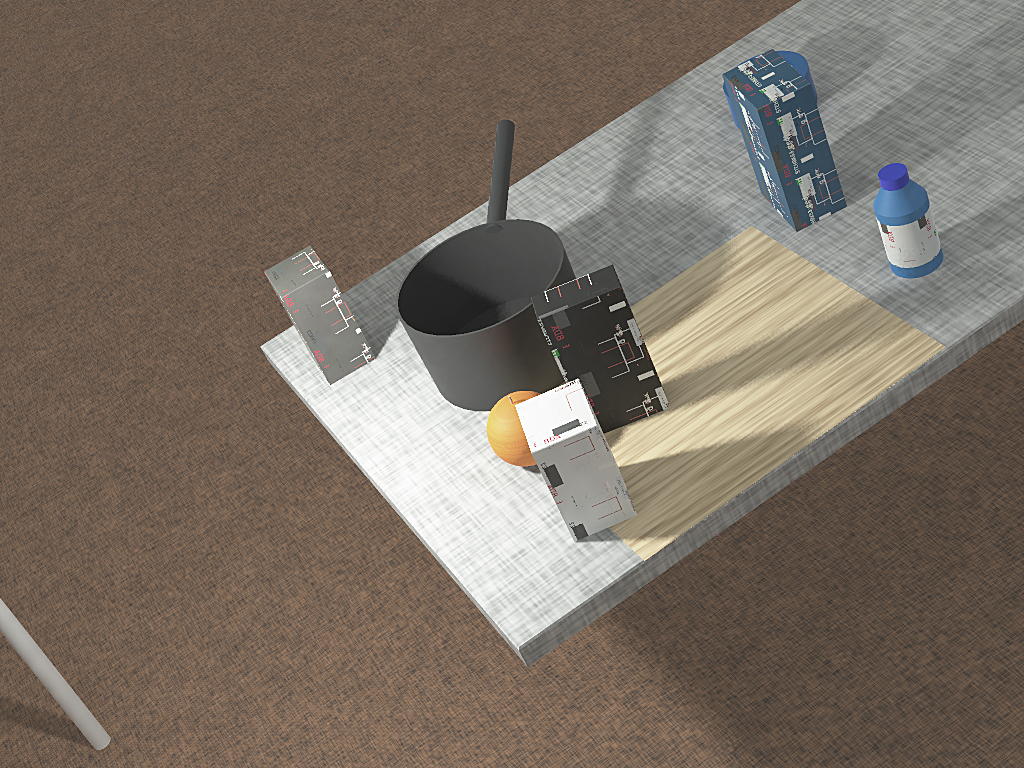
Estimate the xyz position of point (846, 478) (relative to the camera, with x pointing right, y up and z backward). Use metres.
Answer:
(0.480, -0.136, -2.605)

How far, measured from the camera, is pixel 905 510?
2.520m

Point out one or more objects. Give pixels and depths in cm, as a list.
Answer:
- bottle (906, 224): 188.7 cm

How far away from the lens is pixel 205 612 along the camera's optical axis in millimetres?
2884

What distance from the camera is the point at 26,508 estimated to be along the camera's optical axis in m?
3.271

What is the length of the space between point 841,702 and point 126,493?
1426mm

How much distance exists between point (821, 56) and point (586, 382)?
68.4cm

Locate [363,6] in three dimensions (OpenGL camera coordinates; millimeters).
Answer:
(-353, 898, -4317)

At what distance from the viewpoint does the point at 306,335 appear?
2.117m

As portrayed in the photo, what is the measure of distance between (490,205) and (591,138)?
311mm

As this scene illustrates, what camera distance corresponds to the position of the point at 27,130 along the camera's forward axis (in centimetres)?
446.7

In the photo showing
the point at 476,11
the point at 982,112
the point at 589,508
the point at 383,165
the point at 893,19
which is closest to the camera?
the point at 589,508

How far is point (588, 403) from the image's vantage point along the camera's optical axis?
1765 millimetres

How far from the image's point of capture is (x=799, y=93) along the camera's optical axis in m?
1.965

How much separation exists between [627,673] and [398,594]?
439 millimetres

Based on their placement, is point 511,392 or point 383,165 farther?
point 383,165

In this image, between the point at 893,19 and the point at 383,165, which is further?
the point at 383,165

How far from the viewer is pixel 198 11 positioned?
15.211ft
